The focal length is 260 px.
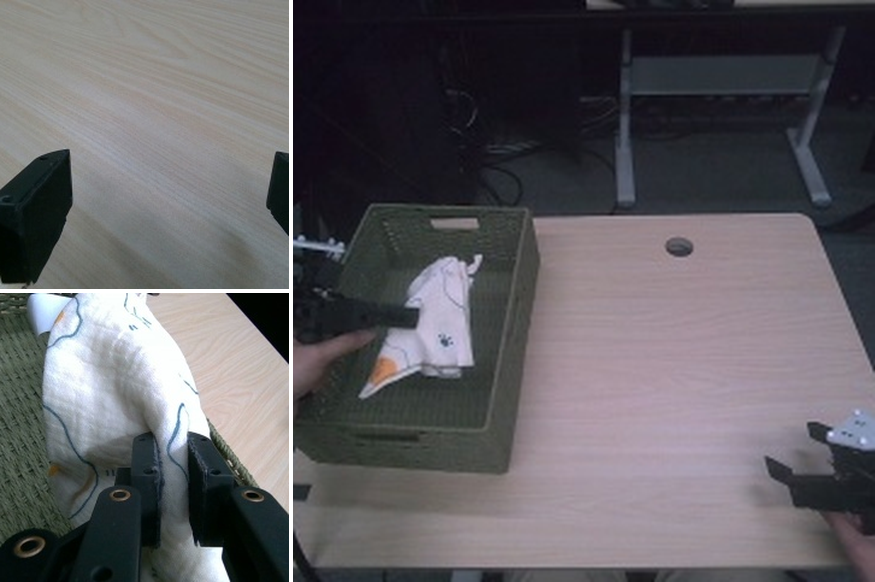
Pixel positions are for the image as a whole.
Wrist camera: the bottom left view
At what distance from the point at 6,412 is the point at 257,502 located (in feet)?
0.841

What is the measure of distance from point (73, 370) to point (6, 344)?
0.755ft

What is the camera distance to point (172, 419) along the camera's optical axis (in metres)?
0.094

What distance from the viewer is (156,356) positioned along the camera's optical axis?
0.334ft

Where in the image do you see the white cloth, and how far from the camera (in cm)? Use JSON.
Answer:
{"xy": [120, 401], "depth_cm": 11.1}

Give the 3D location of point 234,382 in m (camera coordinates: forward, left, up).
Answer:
(0.472, -0.163, 0.100)

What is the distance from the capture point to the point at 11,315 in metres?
0.314

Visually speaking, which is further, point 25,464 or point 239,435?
point 239,435

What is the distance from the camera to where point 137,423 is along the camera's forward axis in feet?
0.358

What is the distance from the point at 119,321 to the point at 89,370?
0.084 ft

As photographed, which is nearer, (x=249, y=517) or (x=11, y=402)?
(x=249, y=517)

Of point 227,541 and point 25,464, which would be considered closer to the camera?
point 227,541

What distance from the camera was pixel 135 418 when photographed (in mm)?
109

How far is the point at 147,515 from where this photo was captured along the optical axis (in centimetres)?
7.8

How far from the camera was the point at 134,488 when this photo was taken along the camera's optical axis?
0.239 feet

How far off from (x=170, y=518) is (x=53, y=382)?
74mm

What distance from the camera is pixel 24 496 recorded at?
0.231 metres

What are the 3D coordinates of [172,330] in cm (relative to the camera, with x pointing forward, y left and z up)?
(45.9, -5.0, 18.8)
